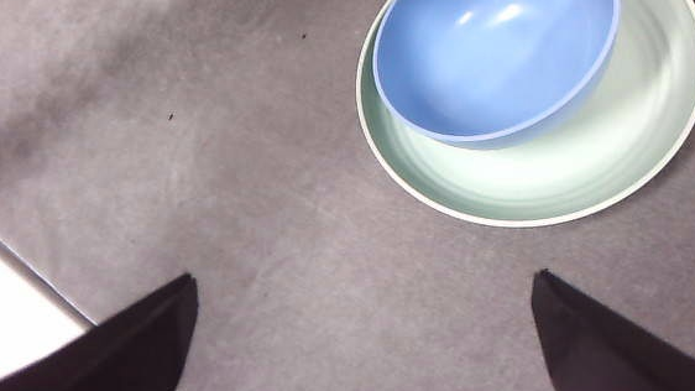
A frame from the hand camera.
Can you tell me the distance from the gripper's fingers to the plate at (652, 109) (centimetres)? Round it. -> 26 cm.
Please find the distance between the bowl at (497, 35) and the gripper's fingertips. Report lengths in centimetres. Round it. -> 28 cm.
